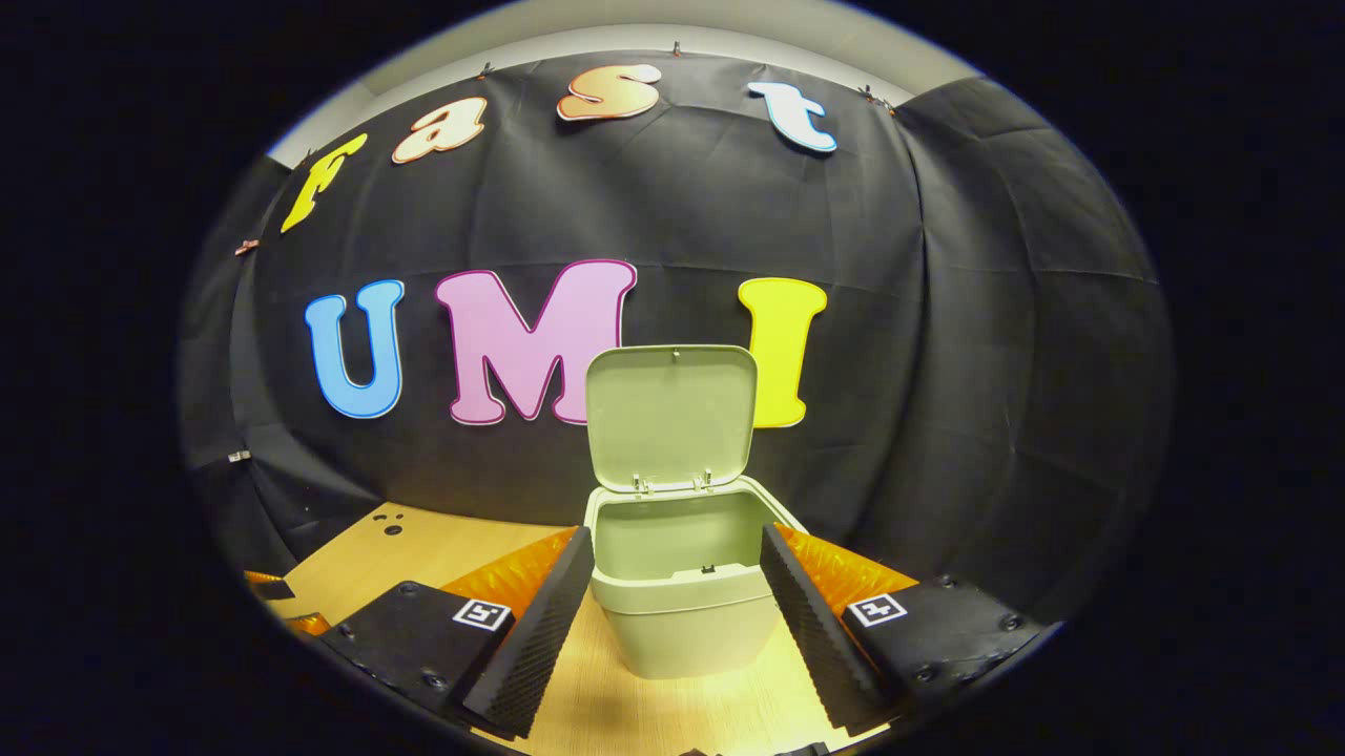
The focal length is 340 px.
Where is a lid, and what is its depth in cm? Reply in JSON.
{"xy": [669, 397], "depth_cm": 35.5}
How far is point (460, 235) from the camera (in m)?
0.425
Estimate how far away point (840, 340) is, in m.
0.569
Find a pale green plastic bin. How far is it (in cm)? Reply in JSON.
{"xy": [679, 512], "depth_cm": 41.0}
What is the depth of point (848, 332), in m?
0.566
